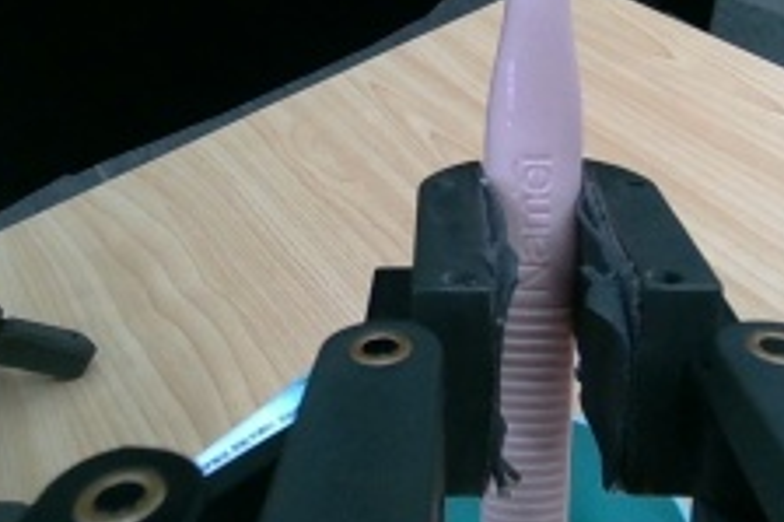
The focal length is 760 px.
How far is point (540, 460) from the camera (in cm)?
9.9
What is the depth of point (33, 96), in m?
0.731
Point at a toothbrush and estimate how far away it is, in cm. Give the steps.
Location: (533, 138)
Opposite edges: (488, 181), (579, 182)
Span in pixels = sqrt((579 - 488)**2 + (182 - 181)**2) = 91 px
Physical span ~ 1.1 cm
Depth = focal length * physical span / span in pixels = 760 * 1.1 / 91 = 9.2 cm
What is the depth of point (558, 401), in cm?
9.9
